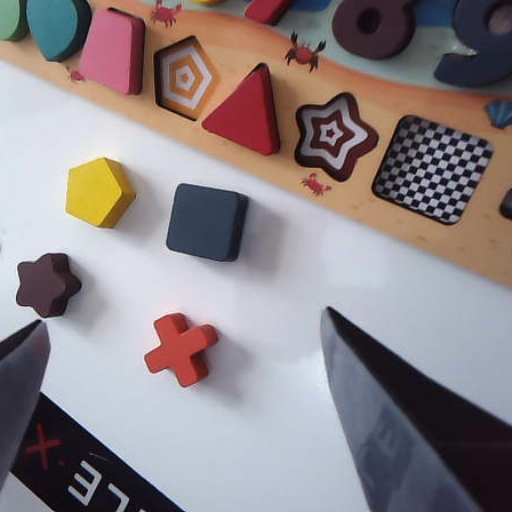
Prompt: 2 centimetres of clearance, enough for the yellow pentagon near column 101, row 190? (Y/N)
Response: N

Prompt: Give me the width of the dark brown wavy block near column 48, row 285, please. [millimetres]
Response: Approx. 34 millimetres

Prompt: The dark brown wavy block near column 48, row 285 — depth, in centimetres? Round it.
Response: Approx. 27 centimetres

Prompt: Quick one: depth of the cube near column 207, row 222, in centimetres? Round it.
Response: Approx. 24 centimetres

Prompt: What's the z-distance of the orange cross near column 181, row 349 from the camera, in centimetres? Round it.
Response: Approx. 25 centimetres

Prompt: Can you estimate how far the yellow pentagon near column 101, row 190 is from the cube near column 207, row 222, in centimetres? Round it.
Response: Approx. 6 centimetres

